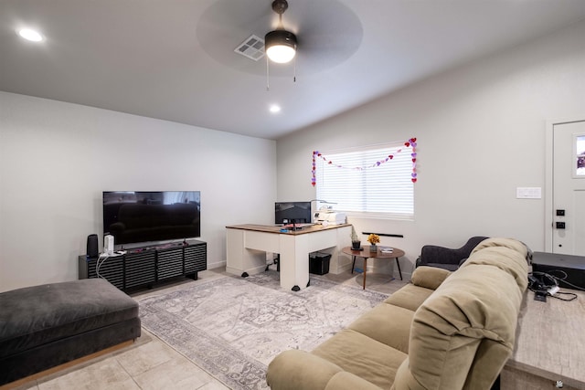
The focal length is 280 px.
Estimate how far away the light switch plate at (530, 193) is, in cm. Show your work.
Edges: (516, 192), (541, 193)
Physical size ≈ 30.6 cm
Size in pixels = √((541 − 516)² + (193 − 192)²) = 25 px
Depth = focal length × physical size / size in pixels = 280 × 30.6 / 25 = 342.7 cm
